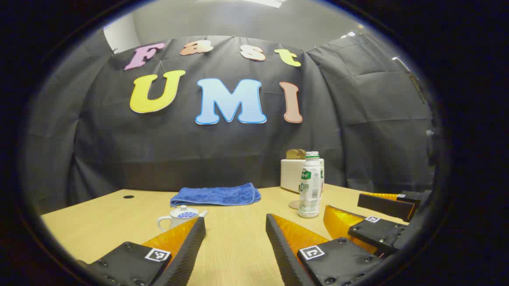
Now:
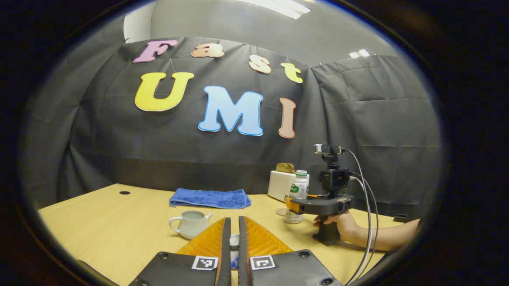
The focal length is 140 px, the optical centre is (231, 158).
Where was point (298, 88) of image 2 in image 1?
[298, 72]
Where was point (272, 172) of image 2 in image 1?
[282, 161]
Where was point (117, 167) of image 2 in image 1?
[121, 173]
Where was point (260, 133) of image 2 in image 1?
[263, 119]
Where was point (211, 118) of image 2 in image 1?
[208, 110]
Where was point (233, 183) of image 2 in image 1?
[241, 177]
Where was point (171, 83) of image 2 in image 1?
[163, 83]
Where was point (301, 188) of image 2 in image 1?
[314, 173]
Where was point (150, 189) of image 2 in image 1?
[156, 191]
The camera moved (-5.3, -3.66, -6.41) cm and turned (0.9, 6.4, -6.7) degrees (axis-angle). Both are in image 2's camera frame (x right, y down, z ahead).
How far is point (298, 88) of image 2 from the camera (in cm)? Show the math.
In image 1: (298, 72)
Lens distortion: too large to triangulate
Depth ≈ 91.5 cm
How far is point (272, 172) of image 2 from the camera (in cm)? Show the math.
In image 1: (282, 161)
Lens distortion: small
Corrected for the turn = (282, 161) rotated by (-0.9, -6.4, 6.7) degrees = (264, 168)
Parallax in x = 264 - 272 = -8 px, too small to triangulate
Depth ≈ 79.4 cm
